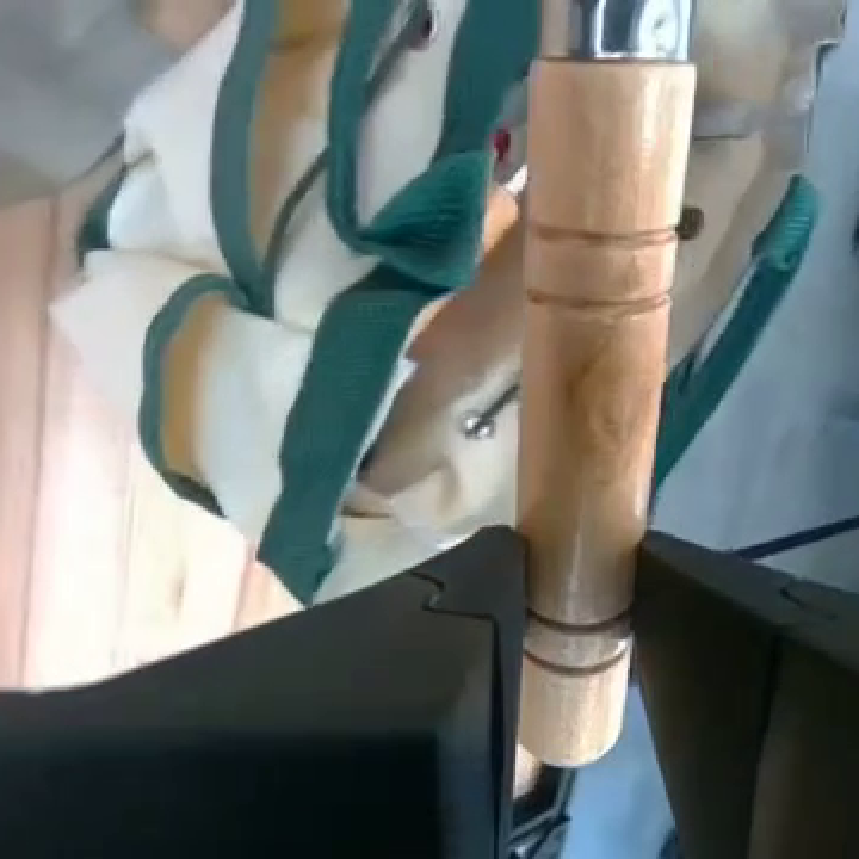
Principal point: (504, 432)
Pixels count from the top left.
<question>In the camera's frame, with x forward, y right, z down, what is the (x, y, z) position of the light wooden handle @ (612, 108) in meters?</question>
<answer>0.070, 0.010, -0.030</answer>
